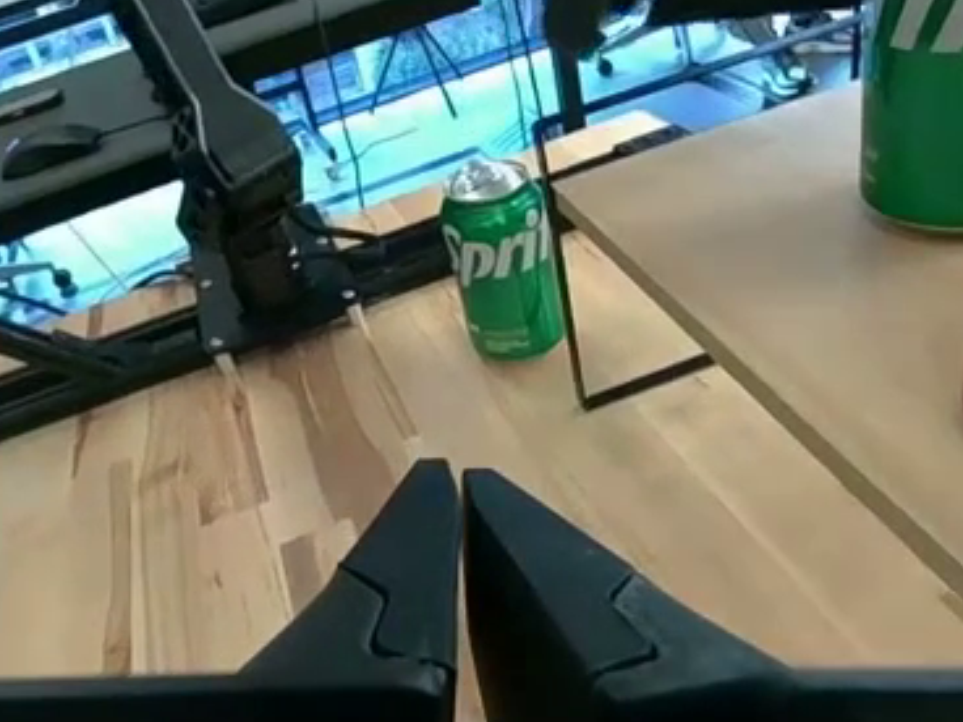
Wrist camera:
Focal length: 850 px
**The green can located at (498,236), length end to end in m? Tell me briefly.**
My estimate is 0.129 metres.

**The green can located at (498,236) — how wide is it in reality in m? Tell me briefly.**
Something like 0.061 metres.

